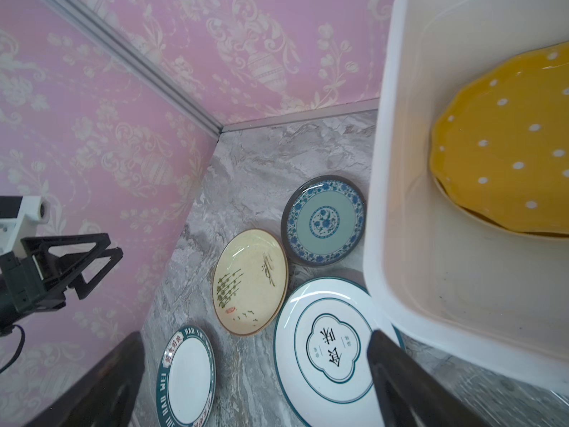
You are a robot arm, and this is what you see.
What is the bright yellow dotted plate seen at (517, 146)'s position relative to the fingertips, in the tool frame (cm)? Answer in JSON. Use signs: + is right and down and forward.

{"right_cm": 28.1, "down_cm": -2.6, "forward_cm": 18.9}

